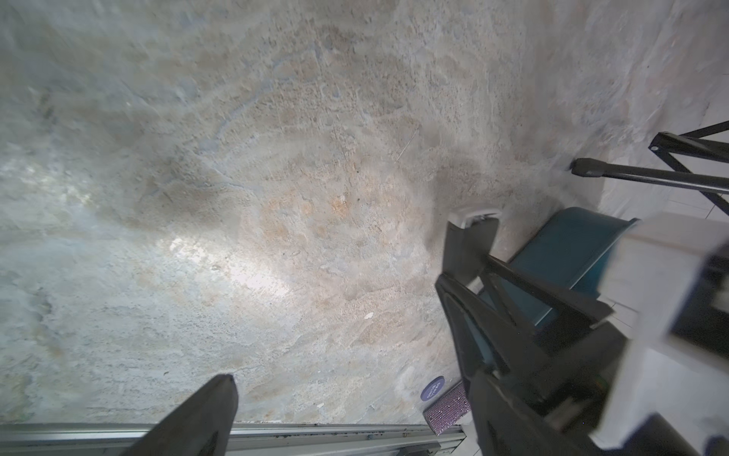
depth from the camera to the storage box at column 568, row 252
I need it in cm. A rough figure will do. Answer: 28 centimetres.
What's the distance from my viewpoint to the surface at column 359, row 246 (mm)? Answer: 180 millimetres.
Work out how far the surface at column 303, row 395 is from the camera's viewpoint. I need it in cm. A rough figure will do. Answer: 23 centimetres.
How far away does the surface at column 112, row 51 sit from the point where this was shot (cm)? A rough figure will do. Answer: 8 centimetres.
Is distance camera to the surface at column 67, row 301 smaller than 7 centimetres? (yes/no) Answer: No.
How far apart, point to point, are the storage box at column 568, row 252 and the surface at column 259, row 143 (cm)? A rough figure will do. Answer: 33 centimetres.
